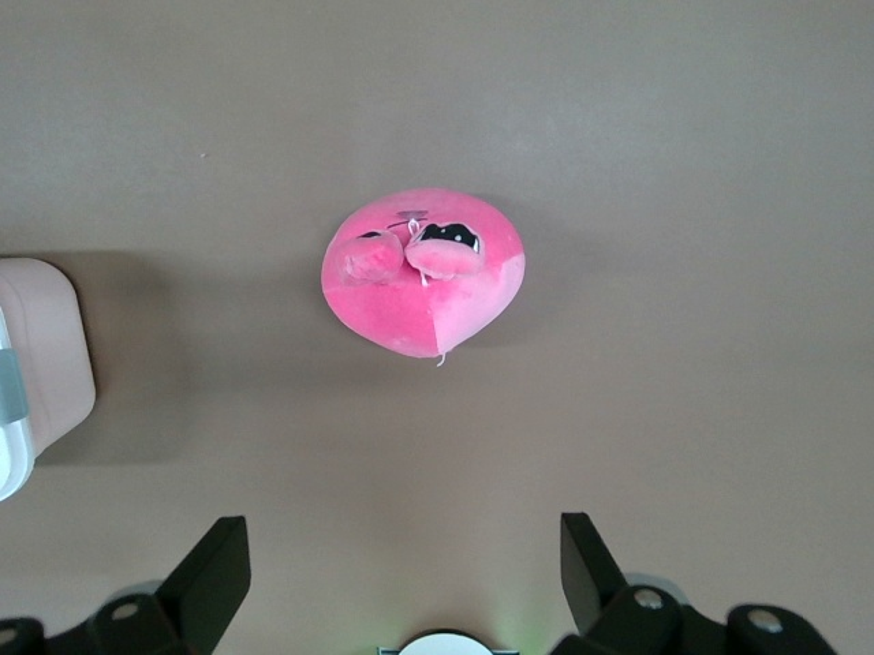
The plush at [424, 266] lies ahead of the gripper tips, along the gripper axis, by 22.8 centimetres.
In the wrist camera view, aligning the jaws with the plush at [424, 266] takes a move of 0.1 centimetres right and 7.9 centimetres up.
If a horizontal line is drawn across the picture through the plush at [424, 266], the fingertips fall below it.
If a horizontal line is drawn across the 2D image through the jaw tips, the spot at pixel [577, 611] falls below it.
